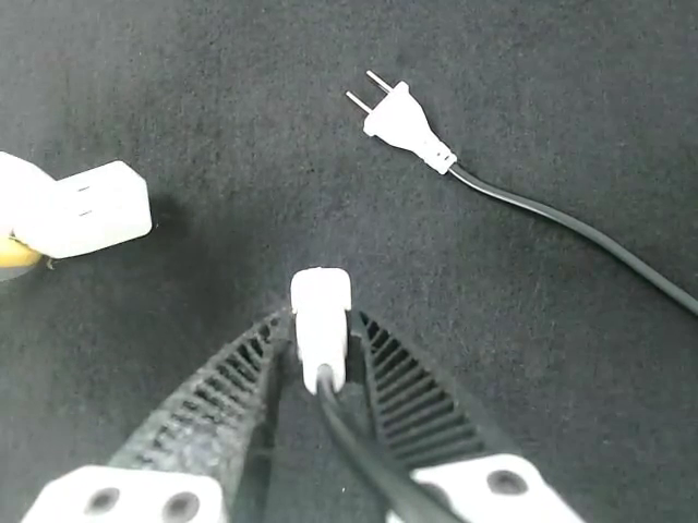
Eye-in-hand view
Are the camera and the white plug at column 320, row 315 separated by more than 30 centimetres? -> No.
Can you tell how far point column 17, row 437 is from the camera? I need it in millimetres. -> 233 millimetres.
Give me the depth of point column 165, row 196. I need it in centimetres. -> 23.1 centimetres.
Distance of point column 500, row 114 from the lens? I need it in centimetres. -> 20.3 centimetres.
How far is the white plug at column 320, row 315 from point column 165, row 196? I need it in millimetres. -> 142 millimetres.
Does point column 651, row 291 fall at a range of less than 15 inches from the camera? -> Yes.
